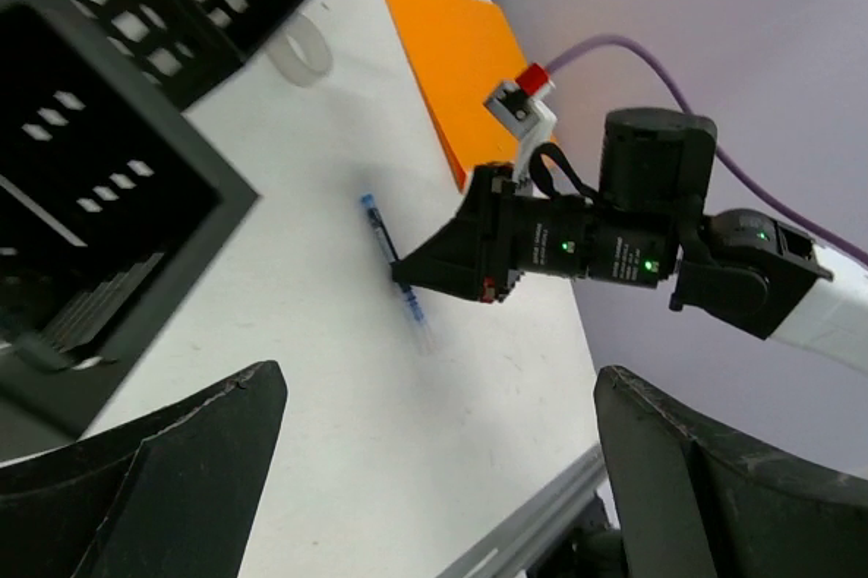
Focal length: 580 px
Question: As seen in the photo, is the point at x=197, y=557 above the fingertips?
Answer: No.

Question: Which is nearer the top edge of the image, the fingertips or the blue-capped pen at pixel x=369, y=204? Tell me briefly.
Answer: The blue-capped pen at pixel x=369, y=204 is nearer the top of the image than the fingertips.

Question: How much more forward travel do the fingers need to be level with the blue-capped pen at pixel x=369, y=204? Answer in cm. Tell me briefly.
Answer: 28.7 cm ahead.

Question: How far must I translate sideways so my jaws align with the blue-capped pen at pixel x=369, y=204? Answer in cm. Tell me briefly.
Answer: Best guess: 6.9 cm left.

